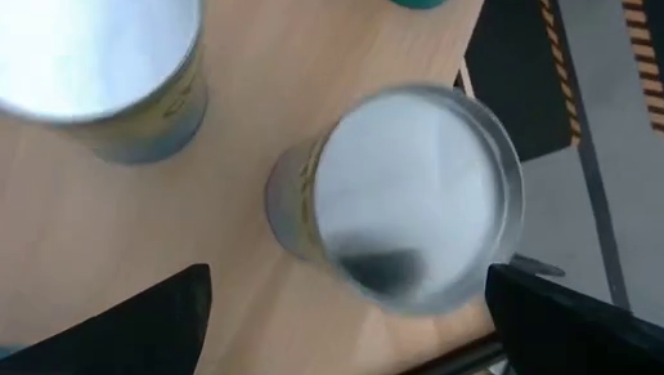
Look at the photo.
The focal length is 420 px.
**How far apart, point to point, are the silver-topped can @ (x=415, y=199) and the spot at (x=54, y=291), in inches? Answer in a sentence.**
As the crow flies, the silver-topped can @ (x=415, y=199) to the spot at (x=54, y=291) is 6.4 inches.

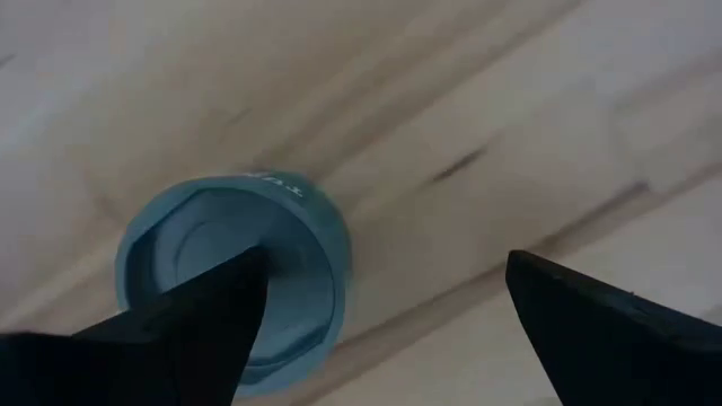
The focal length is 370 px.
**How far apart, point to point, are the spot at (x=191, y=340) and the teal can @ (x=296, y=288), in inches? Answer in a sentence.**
As the crow flies, the spot at (x=191, y=340) to the teal can @ (x=296, y=288) is 1.8 inches.

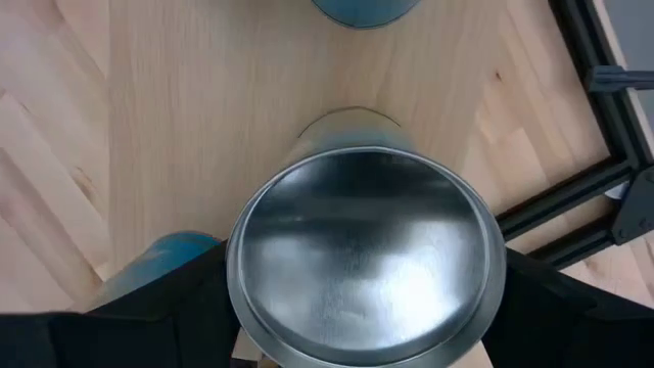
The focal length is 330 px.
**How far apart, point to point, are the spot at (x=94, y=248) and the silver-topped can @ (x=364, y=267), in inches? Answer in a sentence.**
As the crow flies, the spot at (x=94, y=248) to the silver-topped can @ (x=364, y=267) is 15.0 inches.

